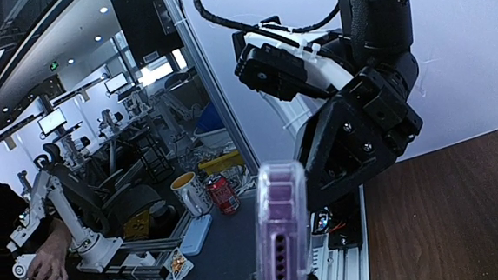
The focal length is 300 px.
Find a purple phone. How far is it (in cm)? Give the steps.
Pixel: (282, 226)
Opposite edges: (256, 252), (307, 251)
Size in pixels = √((307 − 256)² + (252 − 251)²) = 51 px
Real size ≈ 1.1 cm
Depth = focal length × real size / size in pixels = 300 × 1.1 / 51 = 6.5 cm
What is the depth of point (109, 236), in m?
1.606
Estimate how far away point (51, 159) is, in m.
1.596
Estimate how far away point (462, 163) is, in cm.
59.0
